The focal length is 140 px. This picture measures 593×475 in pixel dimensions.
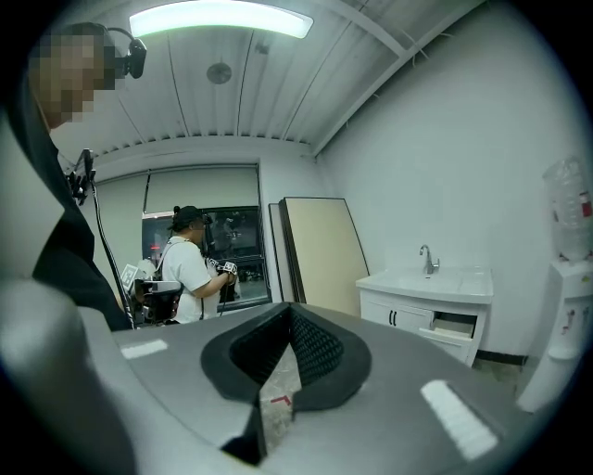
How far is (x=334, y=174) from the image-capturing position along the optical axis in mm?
2128

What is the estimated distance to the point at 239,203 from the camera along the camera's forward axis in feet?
6.894

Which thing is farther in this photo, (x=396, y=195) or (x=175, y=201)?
(x=175, y=201)

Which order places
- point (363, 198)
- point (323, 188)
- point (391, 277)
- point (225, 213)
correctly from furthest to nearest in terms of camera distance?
point (323, 188)
point (225, 213)
point (363, 198)
point (391, 277)

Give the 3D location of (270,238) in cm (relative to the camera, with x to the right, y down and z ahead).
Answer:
(-30.4, 5.8, 193.5)

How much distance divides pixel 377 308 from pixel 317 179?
6.981 ft

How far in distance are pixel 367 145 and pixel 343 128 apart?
2.017 ft

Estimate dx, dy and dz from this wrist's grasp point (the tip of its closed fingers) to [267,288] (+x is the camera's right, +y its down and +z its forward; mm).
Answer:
(-384, 797, 2025)

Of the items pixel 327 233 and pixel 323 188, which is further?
pixel 323 188

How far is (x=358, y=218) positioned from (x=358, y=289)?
0.926 m

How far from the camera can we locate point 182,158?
5.448 feet

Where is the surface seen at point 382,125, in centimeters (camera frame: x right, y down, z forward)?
(104.9, -126.6, 121.2)

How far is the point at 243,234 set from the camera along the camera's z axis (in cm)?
209.8

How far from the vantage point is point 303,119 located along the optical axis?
1.739 meters

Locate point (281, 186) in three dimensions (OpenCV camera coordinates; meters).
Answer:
(-0.166, -0.759, 2.111)

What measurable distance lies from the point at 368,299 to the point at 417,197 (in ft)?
3.499

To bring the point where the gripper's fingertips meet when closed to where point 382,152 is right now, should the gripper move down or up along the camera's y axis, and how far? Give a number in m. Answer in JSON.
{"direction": "up", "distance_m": 0.995}

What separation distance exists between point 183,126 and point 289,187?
1848 millimetres

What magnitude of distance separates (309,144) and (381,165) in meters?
1.511

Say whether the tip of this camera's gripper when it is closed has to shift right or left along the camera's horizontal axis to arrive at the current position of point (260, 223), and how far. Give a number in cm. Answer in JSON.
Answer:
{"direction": "left", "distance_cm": 48.1}

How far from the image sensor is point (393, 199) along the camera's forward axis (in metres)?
1.290

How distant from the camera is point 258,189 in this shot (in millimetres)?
2235

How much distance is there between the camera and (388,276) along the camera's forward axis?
117.4cm

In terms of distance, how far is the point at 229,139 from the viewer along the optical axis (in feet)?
6.048

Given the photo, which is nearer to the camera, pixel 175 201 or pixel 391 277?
pixel 391 277

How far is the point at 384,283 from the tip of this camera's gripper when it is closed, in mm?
1230

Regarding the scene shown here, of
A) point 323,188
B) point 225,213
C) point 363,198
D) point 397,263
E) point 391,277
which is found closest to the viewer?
point 391,277
